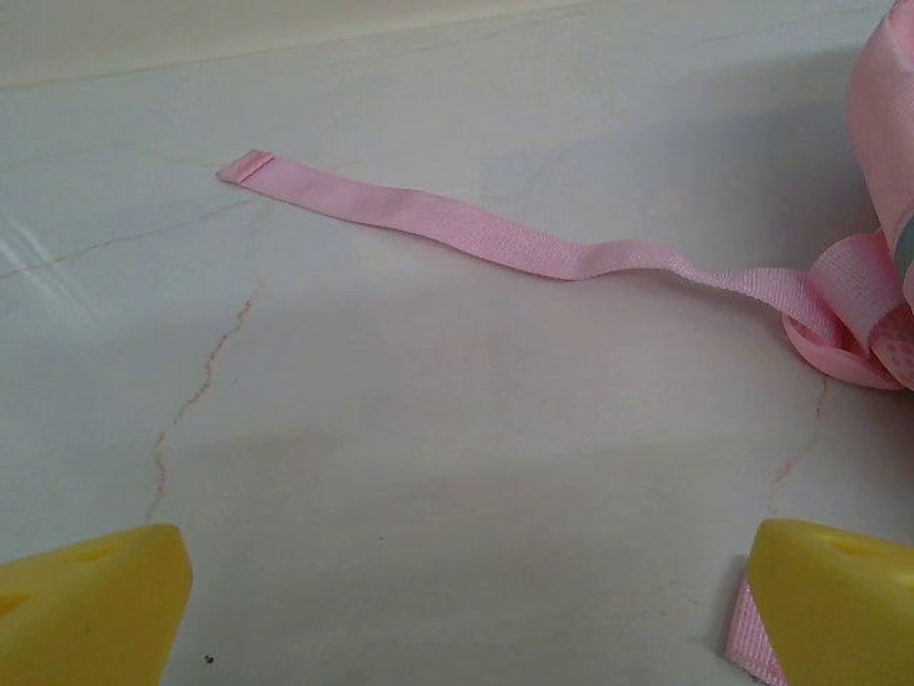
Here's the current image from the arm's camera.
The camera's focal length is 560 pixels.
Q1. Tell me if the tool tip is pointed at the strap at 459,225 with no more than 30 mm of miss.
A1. Yes

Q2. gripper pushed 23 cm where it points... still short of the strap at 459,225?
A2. No

